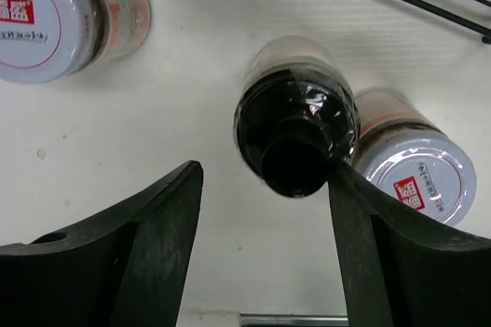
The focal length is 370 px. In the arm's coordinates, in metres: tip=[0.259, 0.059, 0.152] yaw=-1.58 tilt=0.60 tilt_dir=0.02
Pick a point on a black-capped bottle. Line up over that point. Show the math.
Black-capped bottle: at (297, 115)
Going straight down, the gripper lands at: (264, 166)
Error right in the picture ≈ 0.014 m
Error up in the picture ≈ 0.021 m
Picture right, in the arm's axes = (cos(yaw), sin(yaw)) = (cos(-1.58), sin(-1.58)) = (-0.009, -1.000)
Picture up, in the arm's axes = (-sin(yaw), cos(yaw)) = (1.000, -0.009)
Move = error right × picture right + error up × picture up = 0.014 × (-0.009, -1.000) + 0.021 × (1.000, -0.009) = (0.021, -0.014) m
New position = tip + move = (0.259, 0.059) + (0.021, -0.014) = (0.280, 0.045) m
Length of the move = √(0.021² + (-0.014)²) = 0.025 m
Lined up to begin with (within 0.02 m)? 0.025 ≥ 0.02, so no
